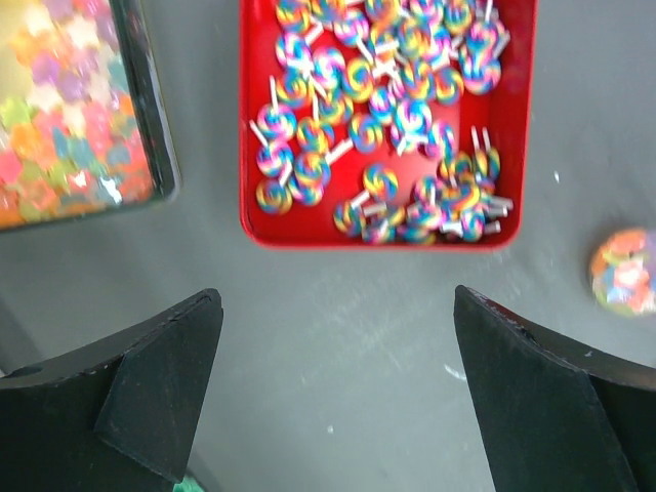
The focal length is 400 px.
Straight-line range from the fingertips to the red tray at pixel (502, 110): 22.0 cm.
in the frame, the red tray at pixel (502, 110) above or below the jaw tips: Above.
